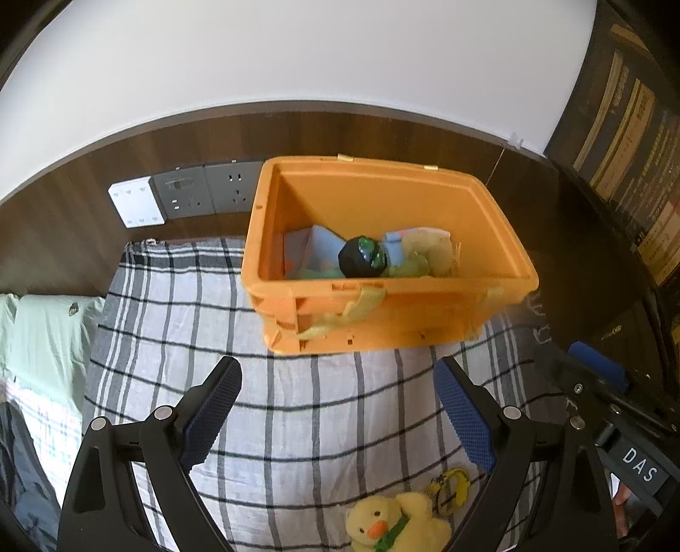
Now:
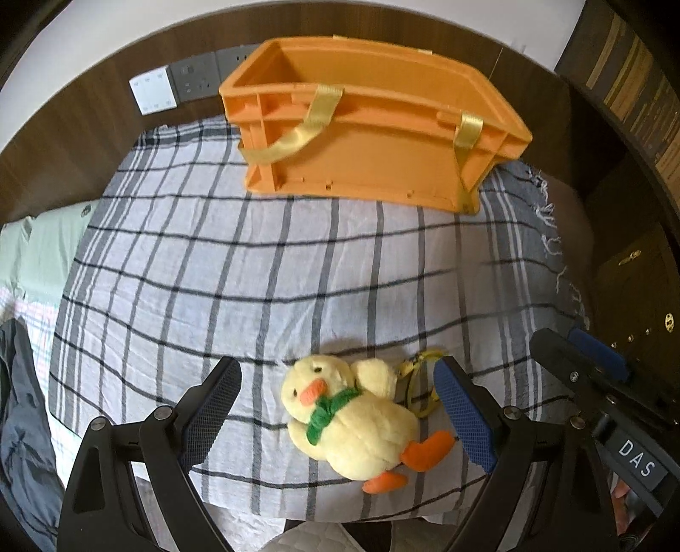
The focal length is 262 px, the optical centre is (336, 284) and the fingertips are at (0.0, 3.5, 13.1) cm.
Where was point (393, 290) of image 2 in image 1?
[417, 429]
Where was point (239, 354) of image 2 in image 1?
[300, 503]
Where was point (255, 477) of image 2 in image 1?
out of view
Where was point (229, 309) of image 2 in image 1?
[282, 470]
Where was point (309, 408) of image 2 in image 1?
[376, 539]
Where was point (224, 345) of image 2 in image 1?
[284, 498]
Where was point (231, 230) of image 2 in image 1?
[263, 394]
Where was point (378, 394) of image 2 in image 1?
[422, 518]
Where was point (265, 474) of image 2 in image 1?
out of view
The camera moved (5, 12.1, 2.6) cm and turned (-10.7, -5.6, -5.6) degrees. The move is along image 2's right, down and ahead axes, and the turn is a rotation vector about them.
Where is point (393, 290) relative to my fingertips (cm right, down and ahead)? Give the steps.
Same point in image 1: (417, 429)
Lens distortion: too large to triangulate
Depth by eye ~ 24.6 cm
Right of the camera = (x - centre x) * depth / focal length = (393 - 336) * 24.6 / 262 = 5.4 cm
Down from the camera = (y - centre y) * depth / focal length = (290 - 284) * 24.6 / 262 = 0.6 cm
From the fingertips = (right, down, depth) - fingertips = (5.4, 0.6, 24.6) - (0.0, 3.5, 13.1) = (5.4, -2.9, 11.5) cm
Would closing now pinch that exact spot? no
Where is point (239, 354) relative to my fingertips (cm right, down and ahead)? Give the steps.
Same point in image 1: (300, 503)
Lens distortion: too large to triangulate
Depth by eye ~ 21.9 cm
Right of the camera ~ -8.7 cm
Down from the camera ~ 6.3 cm
From the fingertips = (right, down, depth) - fingertips = (-8.7, 6.3, 21.9) - (0.0, 3.5, 13.1) = (-8.7, 2.8, 8.8) cm
Would closing now pinch that exact spot? no
